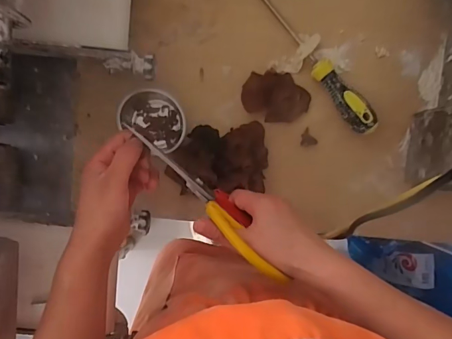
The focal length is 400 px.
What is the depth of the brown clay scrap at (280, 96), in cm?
49.5
